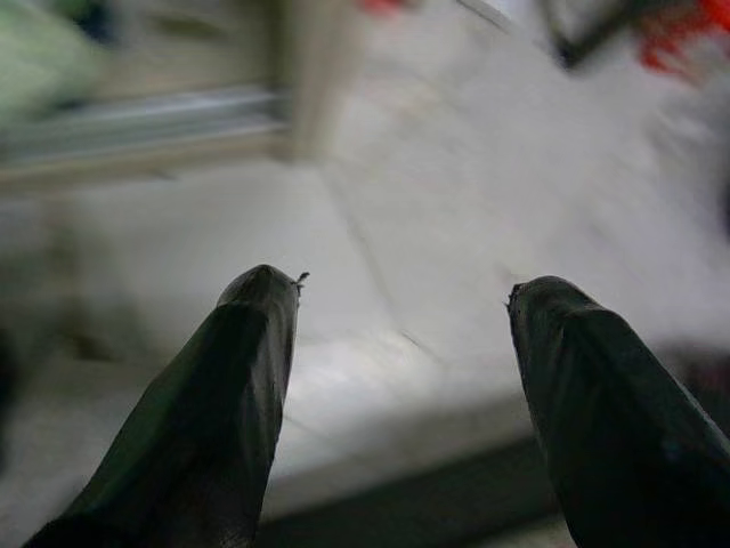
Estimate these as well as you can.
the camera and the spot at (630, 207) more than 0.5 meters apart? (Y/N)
Y
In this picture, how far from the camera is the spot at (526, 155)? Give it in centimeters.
Approximately 77.9 centimeters.
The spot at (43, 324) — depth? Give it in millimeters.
I'd estimate 712 millimeters.
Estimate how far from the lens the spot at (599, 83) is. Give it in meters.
0.812 meters or so.
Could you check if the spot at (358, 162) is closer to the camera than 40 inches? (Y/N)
Y
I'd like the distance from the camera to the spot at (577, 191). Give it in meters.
It's about 0.794 meters away.
